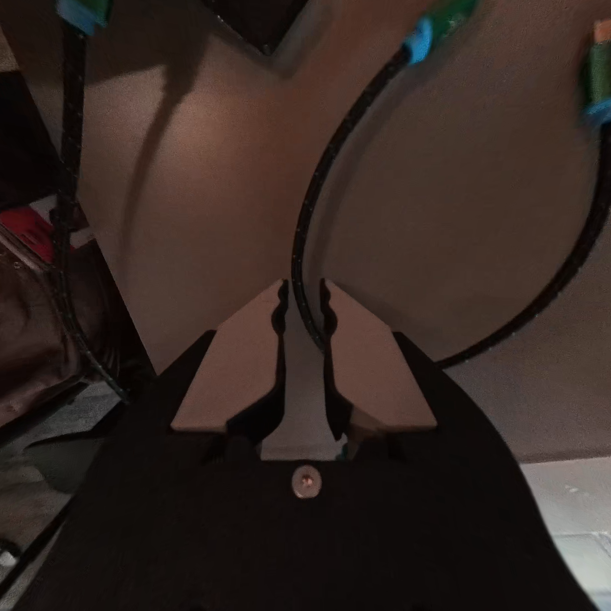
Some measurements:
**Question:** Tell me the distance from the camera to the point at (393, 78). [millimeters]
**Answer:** 130

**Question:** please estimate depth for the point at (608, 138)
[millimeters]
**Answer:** 127

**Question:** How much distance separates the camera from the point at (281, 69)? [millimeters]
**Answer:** 132

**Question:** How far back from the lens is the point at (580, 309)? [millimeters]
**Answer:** 160

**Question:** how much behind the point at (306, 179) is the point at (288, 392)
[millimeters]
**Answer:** 51

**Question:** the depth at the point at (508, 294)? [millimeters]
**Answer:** 161

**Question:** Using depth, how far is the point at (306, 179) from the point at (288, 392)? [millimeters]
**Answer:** 151

